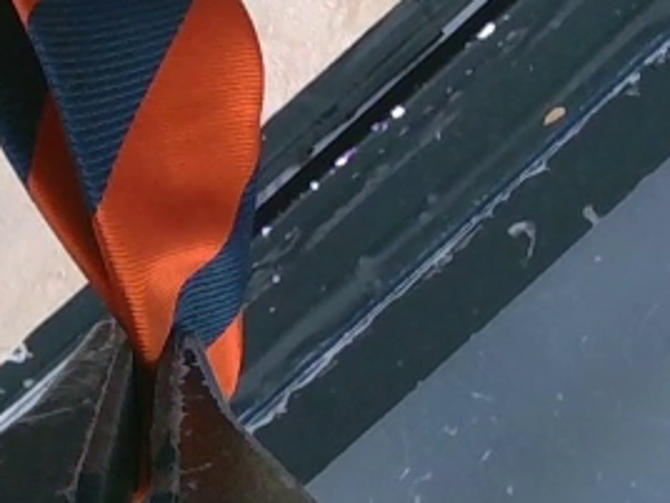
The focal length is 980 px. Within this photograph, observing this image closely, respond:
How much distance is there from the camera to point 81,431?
0.096m

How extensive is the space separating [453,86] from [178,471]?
0.274m

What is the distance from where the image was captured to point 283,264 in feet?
1.125

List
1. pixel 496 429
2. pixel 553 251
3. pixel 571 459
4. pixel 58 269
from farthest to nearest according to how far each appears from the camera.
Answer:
pixel 571 459 > pixel 496 429 > pixel 553 251 > pixel 58 269

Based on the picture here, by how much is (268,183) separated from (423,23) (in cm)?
7.5

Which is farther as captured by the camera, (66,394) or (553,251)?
(553,251)

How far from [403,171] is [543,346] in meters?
0.125

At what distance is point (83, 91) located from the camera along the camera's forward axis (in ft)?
0.420

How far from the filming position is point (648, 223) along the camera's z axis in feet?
1.413

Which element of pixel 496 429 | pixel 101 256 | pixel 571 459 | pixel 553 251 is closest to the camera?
pixel 101 256

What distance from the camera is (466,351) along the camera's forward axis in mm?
409

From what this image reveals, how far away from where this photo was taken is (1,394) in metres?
0.311

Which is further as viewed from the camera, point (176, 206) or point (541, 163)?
point (541, 163)

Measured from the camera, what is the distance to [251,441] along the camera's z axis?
0.320ft

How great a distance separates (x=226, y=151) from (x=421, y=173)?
0.729 feet

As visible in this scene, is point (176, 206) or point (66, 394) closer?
point (66, 394)

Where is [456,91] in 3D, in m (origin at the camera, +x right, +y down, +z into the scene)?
(0.042, -0.056, 0.347)

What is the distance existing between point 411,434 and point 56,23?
31.4cm

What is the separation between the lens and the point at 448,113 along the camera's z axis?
1.148 feet

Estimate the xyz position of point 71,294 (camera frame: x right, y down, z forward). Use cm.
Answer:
(-8.5, 1.4, 30.7)

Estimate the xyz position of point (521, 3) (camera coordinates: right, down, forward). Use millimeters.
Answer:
(64, -86, 344)

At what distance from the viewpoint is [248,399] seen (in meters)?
0.363

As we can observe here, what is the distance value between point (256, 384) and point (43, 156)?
0.750 ft
